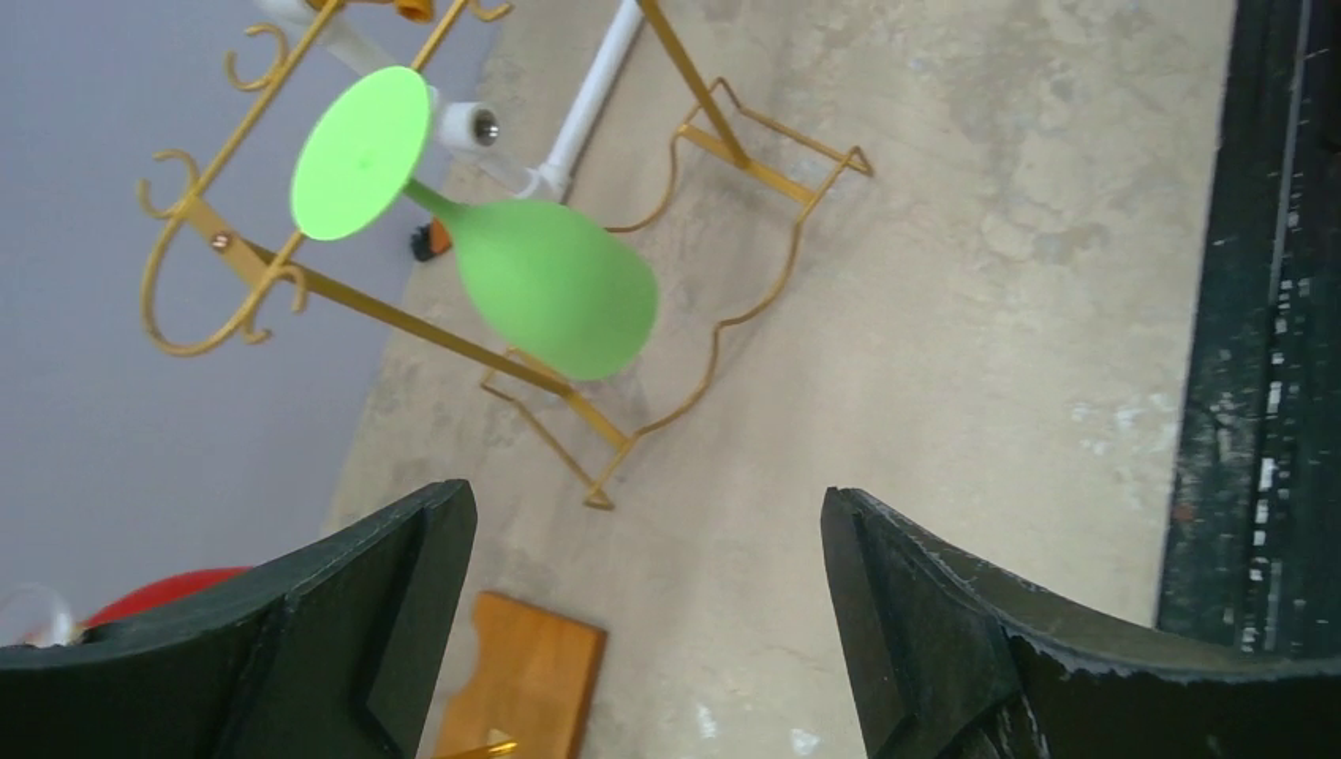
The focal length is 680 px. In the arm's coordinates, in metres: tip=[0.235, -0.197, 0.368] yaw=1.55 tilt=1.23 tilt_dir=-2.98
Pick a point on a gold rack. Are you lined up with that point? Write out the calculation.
Gold rack: at (263, 268)
Spot straight below the gripper: (908, 584)
Offset right in the picture ≈ -0.192 m
Offset up in the picture ≈ 0.112 m
Picture right, in the arm's axes = (cos(yaw), sin(yaw)) = (cos(1.55), sin(1.55)) = (0.021, 1.000)
Picture up, in the arm's axes = (-sin(yaw), cos(yaw)) = (-1.000, 0.021)
Move = offset right × picture right + offset up × picture up = -0.192 × (0.021, 1.000) + 0.112 × (-1.000, 0.021) = (-0.116, -0.190) m
Target = tip + move = (0.235, -0.197) + (-0.116, -0.190) = (0.119, -0.387) m
Distance to move = √((-0.116)² + (-0.190)²) = 0.223 m
Lined up (within 0.02 m)? 0.223 ≥ 0.02, so no
